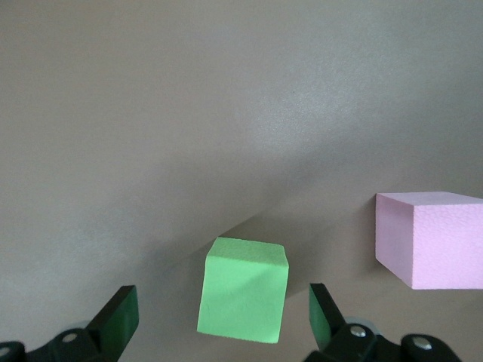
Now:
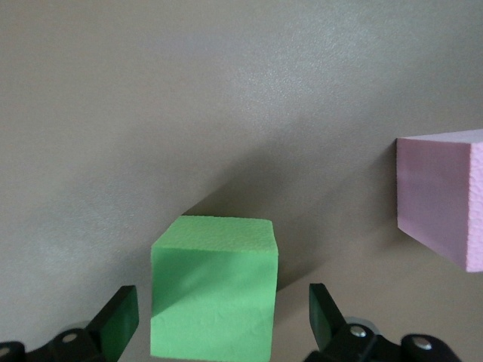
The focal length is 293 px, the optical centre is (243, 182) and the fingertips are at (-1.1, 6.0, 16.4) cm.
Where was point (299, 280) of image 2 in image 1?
[301, 291]
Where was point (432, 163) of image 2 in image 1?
[394, 214]
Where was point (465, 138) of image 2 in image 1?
[416, 200]
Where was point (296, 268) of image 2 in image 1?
[300, 283]
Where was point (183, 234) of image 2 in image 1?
[224, 249]
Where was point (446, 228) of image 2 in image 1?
[402, 259]
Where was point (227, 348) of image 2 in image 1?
[249, 330]
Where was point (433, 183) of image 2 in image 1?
[395, 228]
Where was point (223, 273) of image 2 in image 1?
[251, 278]
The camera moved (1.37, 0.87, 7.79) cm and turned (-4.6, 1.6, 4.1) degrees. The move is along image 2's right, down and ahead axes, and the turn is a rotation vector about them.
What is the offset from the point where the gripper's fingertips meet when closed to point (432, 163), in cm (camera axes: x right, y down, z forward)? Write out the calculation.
Same point in image 1: (394, 214)
Lens distortion: small
Corrected for the turn = (394, 214) rotated by (4.6, -1.6, -4.1) degrees = (384, 180)
Parallax in x = 384 - 432 = -48 px
Pixels from centre = 384 - 243 = 141 px
Depth = (focal length · move right - pixels from centre · move ahead) / parallax = (293 · 1.37 - 141 · 7.79) / (-48) = (401.41 - 1098.39) / (-48) = -696.98 / (-48) = 14.5 cm
Right of the camera = (x - centre x) · depth / focal length = (432 - 243) · 14.5 / 293 = 9.4 cm
Down from the camera = (y - centre y) · depth / focal length = (163 - 182) · 14.5 / 293 = -0.9 cm
From the fingertips = (right, down, depth) - fingertips = (9.4, -0.9, 14.5) - (-1.1, 6.0, 16.4) = (10.5, -6.9, -1.9) cm
Between the fingers? no
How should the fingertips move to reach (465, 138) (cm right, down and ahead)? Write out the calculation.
Same point in image 1: (416, 200)
Lens distortion: small
Corrected for the turn = (416, 200) rotated by (4.6, -1.6, -4.1) degrees = (405, 164)
Parallax in x = 405 - 465 = -60 px
Pixels from centre = 405 - 243 = 162 px
Depth = (focal length · move right - pixels from centre · move ahead) / parallax = (293 · 1.37 - 162 · 7.79) / (-60) = (401.41 - 1261.98) / (-60) = -860.57 / (-60) = 14.3 cm
Right of the camera ≈ 11.0 cm
Down from the camera ≈ -2.2 cm
From the fingertips = (right, down, depth) - fingertips = (11.0, -2.2, 14.3) - (-1.1, 6.0, 16.4) = (12.1, -8.2, -2.1) cm
Between the fingers? no
